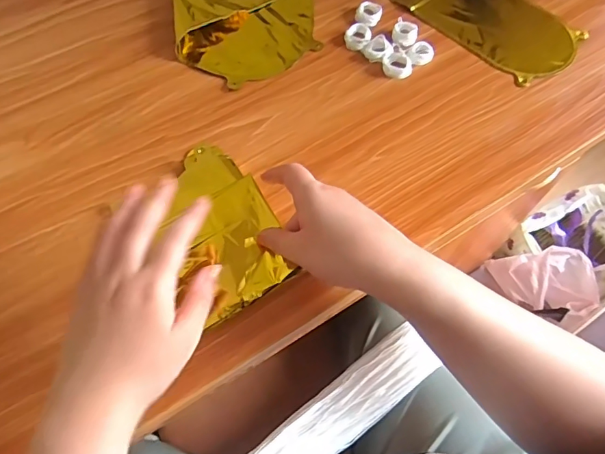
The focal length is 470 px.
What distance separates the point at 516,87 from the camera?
0.499m

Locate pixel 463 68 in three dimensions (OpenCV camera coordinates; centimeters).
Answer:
(17.5, -17.3, 51.0)

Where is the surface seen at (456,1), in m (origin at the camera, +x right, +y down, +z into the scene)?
(0.186, -0.273, 0.568)

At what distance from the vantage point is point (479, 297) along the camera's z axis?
329mm

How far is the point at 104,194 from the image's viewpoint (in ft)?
1.434

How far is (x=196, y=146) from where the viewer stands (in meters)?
0.460

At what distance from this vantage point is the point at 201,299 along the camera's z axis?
33.6 centimetres

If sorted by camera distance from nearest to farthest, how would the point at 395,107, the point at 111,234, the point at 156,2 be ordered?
the point at 111,234 → the point at 395,107 → the point at 156,2

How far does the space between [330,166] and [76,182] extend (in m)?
0.242

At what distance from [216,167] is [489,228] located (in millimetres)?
687

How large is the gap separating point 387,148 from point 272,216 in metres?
0.140

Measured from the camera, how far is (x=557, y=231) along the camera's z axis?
1008 mm

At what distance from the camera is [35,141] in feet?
1.522

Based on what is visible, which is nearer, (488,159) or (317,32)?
(488,159)

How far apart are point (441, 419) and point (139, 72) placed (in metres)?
0.513

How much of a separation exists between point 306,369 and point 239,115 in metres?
0.351

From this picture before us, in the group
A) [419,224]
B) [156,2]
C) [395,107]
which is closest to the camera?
[419,224]

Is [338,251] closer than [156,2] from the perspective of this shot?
Yes

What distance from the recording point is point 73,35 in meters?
0.523

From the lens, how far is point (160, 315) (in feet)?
1.016

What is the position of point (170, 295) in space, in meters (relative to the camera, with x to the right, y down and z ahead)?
(-0.090, 0.046, 0.320)

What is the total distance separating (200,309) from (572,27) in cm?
52.9

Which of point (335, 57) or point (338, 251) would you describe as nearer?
point (338, 251)
